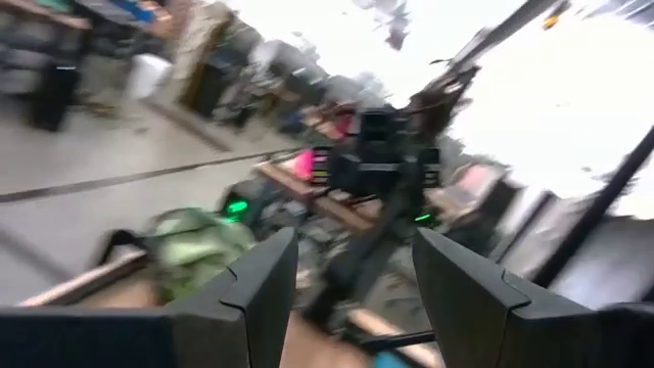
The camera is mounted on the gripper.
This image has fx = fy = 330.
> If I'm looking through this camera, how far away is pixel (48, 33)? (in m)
3.07 meters
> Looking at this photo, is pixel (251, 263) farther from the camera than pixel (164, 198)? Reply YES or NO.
NO
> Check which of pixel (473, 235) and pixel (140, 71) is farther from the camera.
pixel (140, 71)
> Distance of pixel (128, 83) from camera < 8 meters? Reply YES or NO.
YES
